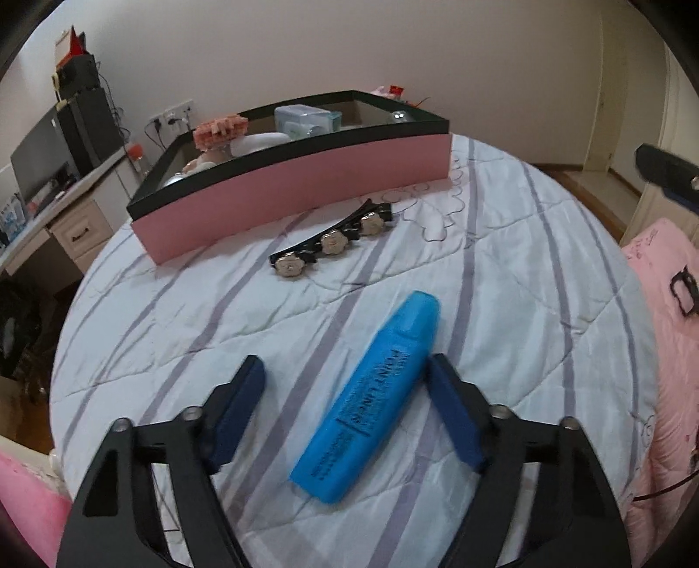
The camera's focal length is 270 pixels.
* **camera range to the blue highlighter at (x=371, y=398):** 98mm
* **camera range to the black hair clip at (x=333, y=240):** 166mm
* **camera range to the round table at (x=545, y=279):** 137mm
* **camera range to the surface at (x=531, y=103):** 1309mm
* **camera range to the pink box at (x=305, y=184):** 195mm
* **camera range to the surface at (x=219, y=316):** 146mm
